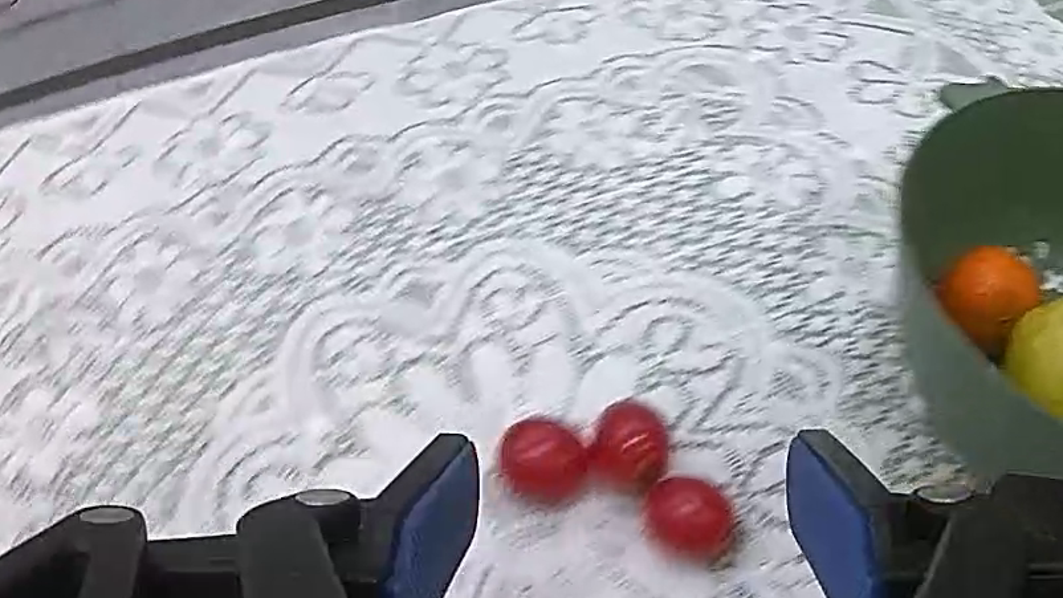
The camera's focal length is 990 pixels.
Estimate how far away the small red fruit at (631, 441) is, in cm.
34.5
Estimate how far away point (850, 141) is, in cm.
49.6
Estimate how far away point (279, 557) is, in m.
0.090
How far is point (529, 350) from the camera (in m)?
0.390
